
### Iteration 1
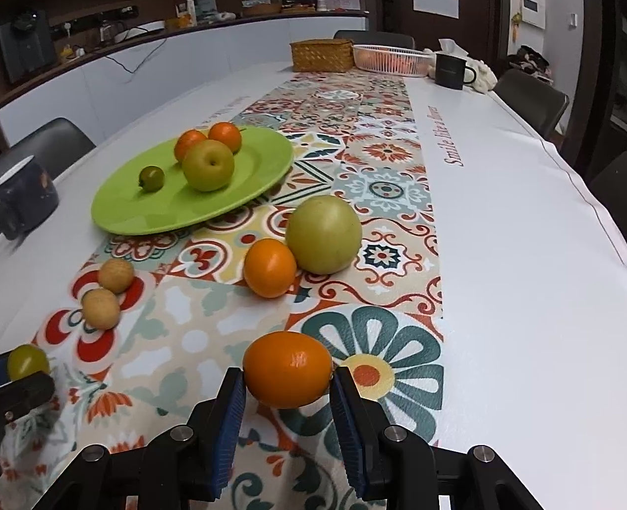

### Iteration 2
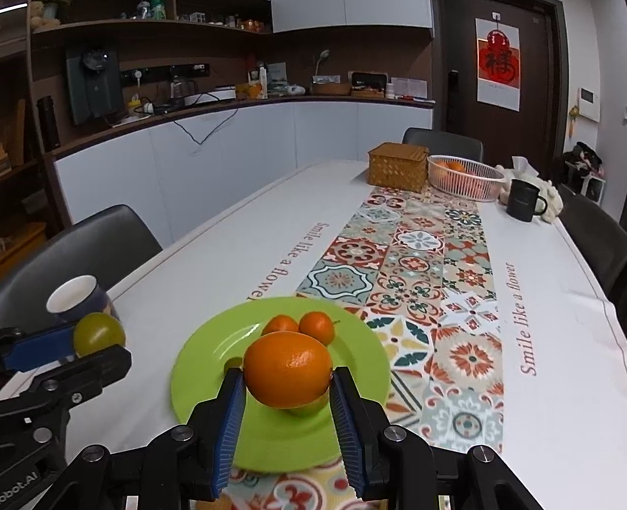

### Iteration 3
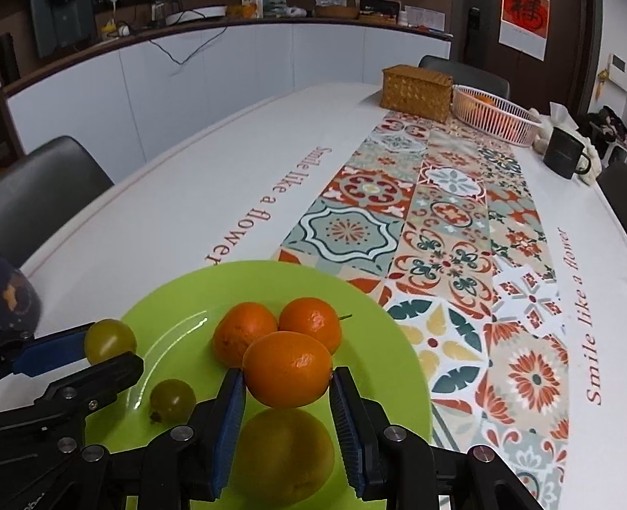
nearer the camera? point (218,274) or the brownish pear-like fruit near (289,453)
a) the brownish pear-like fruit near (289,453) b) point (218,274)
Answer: a) the brownish pear-like fruit near (289,453)
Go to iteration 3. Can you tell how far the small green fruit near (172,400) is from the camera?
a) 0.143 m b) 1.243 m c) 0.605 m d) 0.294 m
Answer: a) 0.143 m
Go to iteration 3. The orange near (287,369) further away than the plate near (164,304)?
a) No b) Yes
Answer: a) No
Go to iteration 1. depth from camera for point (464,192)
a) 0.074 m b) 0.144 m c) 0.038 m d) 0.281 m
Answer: d) 0.281 m
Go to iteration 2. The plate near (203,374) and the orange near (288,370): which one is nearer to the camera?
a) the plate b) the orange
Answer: b) the orange
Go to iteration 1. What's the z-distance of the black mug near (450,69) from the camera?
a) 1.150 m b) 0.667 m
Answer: b) 0.667 m
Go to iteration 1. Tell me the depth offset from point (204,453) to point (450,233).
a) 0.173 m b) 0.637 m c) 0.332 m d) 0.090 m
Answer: a) 0.173 m
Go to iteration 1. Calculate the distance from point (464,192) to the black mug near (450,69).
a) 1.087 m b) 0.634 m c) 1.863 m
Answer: b) 0.634 m
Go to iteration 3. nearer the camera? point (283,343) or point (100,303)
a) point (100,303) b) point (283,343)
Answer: b) point (283,343)
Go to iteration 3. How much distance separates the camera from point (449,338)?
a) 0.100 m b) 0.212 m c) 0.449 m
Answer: b) 0.212 m
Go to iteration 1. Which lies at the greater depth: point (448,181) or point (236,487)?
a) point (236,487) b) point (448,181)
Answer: b) point (448,181)
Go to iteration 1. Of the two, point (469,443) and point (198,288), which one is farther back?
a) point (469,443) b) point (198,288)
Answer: b) point (198,288)
